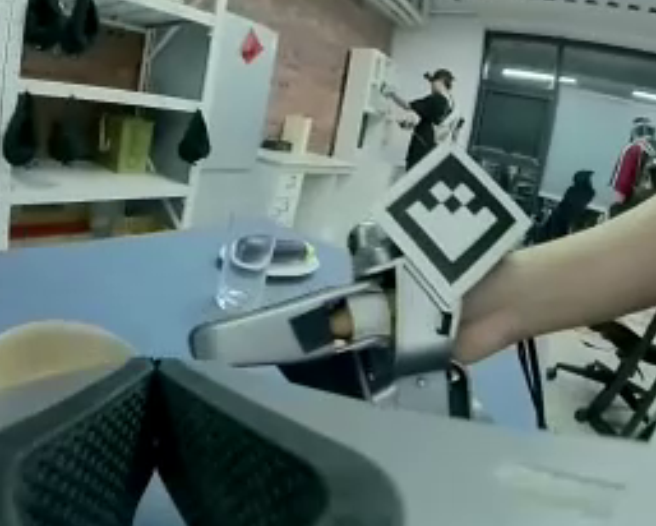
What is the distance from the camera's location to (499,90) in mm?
4647

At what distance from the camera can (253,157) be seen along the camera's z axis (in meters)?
2.182

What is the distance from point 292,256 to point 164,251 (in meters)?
0.204

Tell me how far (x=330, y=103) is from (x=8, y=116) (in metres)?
3.407

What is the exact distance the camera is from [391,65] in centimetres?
423.0

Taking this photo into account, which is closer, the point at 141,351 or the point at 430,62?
the point at 141,351

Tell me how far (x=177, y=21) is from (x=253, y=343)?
74.56 inches

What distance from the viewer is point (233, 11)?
232.3 centimetres

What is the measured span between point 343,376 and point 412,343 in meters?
0.059

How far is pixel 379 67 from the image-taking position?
395.9 cm

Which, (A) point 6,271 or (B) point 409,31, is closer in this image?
(A) point 6,271

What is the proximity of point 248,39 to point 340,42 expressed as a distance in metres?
2.254

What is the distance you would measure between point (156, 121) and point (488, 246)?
1.964 meters

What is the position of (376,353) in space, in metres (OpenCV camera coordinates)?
(0.029, 0.052, 0.241)

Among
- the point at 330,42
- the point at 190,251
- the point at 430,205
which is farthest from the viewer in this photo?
the point at 330,42

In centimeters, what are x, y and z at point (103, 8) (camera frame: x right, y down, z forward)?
(-92.5, -115.0, 127.7)

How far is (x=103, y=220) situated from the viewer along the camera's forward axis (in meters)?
1.813

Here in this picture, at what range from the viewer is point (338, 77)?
3.857 metres

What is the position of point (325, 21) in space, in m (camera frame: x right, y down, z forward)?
(0.129, -2.231, 3.343)

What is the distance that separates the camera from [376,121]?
175.75 inches

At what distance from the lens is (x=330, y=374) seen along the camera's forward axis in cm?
24.8

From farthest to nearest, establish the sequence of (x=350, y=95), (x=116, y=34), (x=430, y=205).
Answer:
(x=350, y=95), (x=116, y=34), (x=430, y=205)

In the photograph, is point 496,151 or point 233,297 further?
point 496,151
